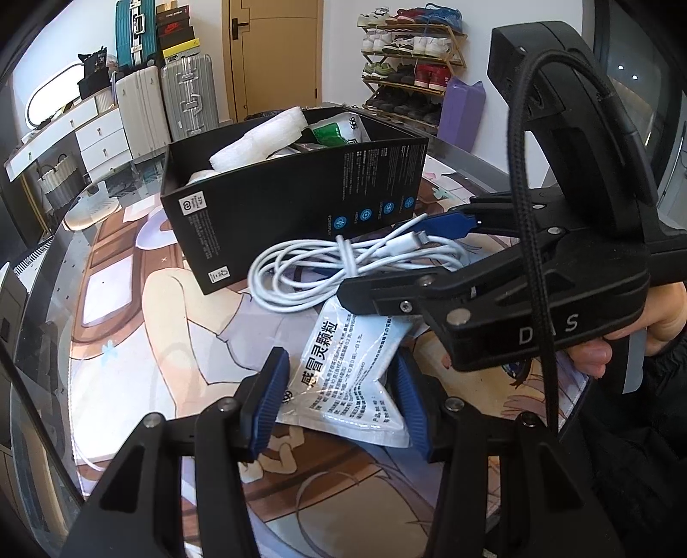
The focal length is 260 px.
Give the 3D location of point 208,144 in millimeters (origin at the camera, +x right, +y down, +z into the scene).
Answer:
(-115, -121, 182)

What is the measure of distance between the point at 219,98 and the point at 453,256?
2.403 m

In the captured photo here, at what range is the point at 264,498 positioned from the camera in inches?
3.25

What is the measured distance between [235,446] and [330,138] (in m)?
0.204

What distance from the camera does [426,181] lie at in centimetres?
27.0

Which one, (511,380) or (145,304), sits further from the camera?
(145,304)

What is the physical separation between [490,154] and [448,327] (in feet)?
5.536

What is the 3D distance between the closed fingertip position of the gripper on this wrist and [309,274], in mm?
60

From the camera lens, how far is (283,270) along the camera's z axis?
6.12 inches

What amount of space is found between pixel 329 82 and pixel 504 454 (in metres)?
2.773

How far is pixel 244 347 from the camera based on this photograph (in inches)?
5.22

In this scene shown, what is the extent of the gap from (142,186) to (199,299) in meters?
1.610

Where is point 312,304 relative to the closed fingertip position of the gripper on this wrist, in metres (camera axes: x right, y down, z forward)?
(-0.016, -0.025, 0.014)

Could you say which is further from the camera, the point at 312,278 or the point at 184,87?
the point at 184,87

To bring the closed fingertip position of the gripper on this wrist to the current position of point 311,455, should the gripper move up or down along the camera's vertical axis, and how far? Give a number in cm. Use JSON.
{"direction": "down", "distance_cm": 4.0}

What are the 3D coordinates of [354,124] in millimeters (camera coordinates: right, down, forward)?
(8, -110, 156)

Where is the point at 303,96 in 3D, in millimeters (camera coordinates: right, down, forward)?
(-375, -1832, 2061)

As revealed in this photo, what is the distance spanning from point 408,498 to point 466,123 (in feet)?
5.142

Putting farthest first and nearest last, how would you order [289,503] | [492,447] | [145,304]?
[145,304], [289,503], [492,447]

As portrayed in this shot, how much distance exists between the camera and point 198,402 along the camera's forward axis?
109 millimetres

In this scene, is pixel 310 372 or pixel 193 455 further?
pixel 310 372

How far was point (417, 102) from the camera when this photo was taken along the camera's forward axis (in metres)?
1.361

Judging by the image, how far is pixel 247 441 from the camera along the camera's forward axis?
0.064 meters

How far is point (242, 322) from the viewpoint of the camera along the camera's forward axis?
5.62 inches

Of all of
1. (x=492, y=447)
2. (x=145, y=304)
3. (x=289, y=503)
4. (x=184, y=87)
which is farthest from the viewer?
(x=184, y=87)

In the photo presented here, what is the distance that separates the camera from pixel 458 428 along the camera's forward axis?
0.209 ft

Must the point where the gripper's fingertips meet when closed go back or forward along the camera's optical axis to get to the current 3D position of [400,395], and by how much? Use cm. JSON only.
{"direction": "back", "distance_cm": 3.0}
